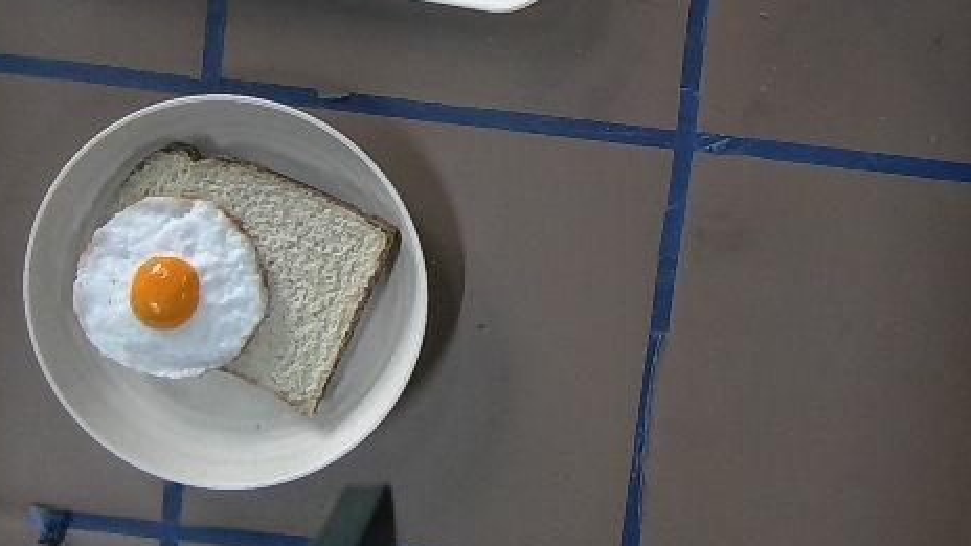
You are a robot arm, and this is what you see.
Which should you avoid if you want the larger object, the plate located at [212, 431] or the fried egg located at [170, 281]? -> The fried egg
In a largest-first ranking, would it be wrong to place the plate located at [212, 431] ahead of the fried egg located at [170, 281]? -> No
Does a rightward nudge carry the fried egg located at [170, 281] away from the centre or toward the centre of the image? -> Toward the centre
